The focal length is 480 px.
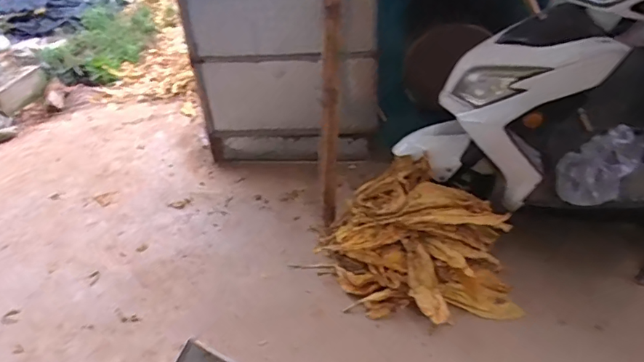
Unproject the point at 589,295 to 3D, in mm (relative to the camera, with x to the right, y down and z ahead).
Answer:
(972, 416, 1747)

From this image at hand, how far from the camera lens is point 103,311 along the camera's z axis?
1783mm

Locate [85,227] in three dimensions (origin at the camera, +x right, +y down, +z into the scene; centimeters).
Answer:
(-113.0, 22.4, 229.4)

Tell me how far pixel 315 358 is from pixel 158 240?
0.977m

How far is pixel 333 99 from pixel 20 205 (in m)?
1.764

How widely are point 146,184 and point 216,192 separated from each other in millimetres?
430

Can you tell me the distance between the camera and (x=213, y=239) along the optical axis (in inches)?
85.12

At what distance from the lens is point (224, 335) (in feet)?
5.372

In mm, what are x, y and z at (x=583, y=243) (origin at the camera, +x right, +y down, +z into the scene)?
(1035, 249, 1902)

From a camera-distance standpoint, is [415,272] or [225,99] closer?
[415,272]

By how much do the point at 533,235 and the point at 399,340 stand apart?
72.2 centimetres

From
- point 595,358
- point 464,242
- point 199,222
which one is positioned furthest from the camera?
point 199,222

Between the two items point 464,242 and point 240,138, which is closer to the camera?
point 464,242

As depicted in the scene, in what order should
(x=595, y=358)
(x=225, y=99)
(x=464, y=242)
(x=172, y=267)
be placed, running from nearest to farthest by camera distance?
(x=595, y=358) → (x=464, y=242) → (x=172, y=267) → (x=225, y=99)

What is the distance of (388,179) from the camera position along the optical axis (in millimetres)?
2081

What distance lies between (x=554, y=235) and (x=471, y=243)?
37.6cm

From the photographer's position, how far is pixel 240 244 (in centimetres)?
207.0

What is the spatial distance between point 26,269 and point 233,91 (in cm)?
128.0

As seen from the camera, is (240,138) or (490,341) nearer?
(490,341)

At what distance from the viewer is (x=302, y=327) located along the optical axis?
5.483 ft

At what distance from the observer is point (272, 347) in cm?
160.3

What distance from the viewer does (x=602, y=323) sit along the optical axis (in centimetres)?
165.5

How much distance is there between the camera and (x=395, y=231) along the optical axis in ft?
5.798
